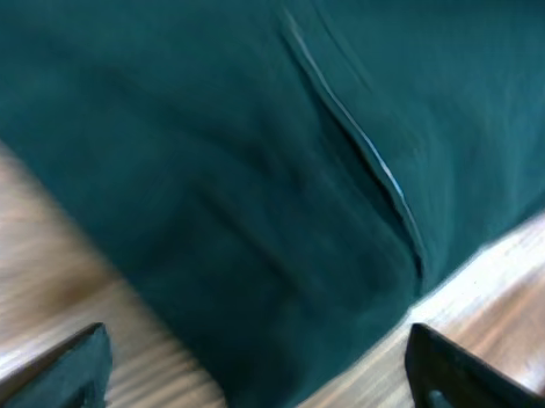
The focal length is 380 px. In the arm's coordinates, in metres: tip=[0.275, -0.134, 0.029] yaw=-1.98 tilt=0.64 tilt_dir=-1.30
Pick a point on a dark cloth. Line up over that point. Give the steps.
Dark cloth: at (164, 133)
Spot straight below the gripper: (192, 292)
Offset right in the image ≈ -0.009 m
Offset up in the image ≈ 0.057 m
Image right, in the arm's axes = (cos(yaw), sin(yaw)) = (cos(-1.98), sin(-1.98)) = (-0.398, -0.917)
Image up, in the arm's axes = (-sin(yaw), cos(yaw)) = (0.917, -0.398)
Move = offset right × image right + offset up × image up = -0.009 × (-0.398, -0.917) + 0.057 × (0.917, -0.398) = (0.056, -0.014) m
Target = tip + move = (0.275, -0.134) + (0.056, -0.014) = (0.331, -0.148) m
Length of the move = √(0.056² + (-0.014)²) = 0.058 m
Lined up before moving (within 0.02 m)? 0.058 ≥ 0.02, so no
